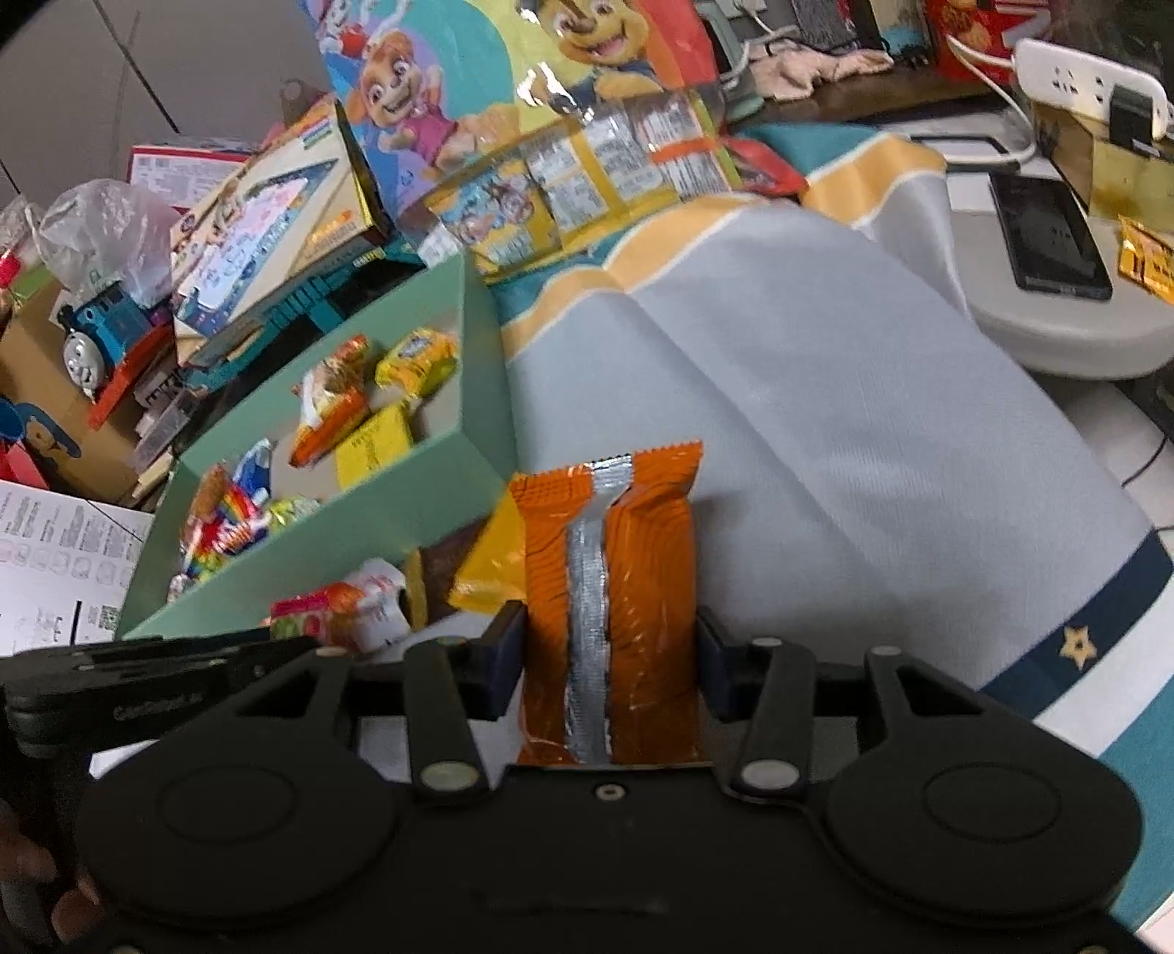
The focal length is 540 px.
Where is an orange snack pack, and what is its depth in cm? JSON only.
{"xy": [609, 690], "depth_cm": 11.9}
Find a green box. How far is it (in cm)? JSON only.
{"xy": [450, 478], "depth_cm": 25.8}
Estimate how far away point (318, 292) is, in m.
0.525
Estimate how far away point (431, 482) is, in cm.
25.7
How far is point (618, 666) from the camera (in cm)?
12.1
